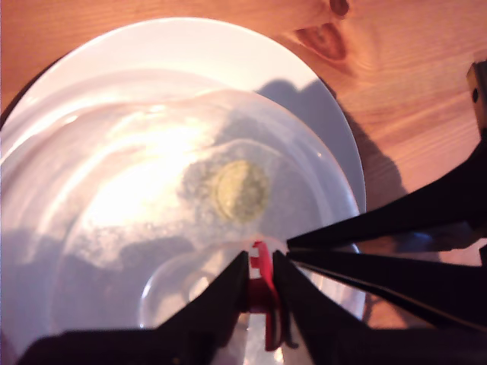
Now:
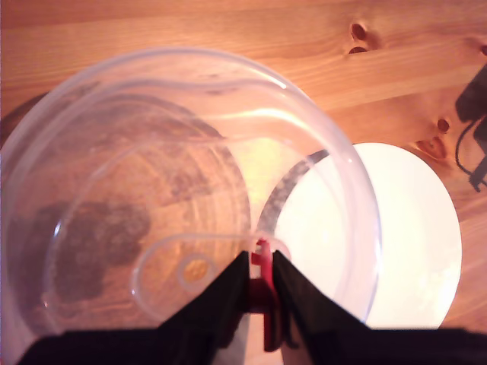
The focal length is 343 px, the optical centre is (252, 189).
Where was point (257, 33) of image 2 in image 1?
out of view
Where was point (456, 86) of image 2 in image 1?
out of view
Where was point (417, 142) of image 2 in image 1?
[297, 31]
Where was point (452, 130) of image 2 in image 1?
[354, 13]
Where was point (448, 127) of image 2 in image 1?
[347, 8]
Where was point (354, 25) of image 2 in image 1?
out of view
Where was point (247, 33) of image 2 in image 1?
out of view
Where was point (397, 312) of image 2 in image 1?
hidden
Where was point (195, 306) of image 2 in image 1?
on the gripper
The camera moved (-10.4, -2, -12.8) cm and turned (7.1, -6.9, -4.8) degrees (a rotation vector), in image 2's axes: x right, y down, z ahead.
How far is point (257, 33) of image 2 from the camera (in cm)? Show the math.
Same point in image 1: out of view, so can't triangulate
Depth ~ 28.8 cm
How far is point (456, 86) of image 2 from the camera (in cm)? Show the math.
Same point in image 1: out of view, so can't triangulate
Depth ~ 36.3 cm
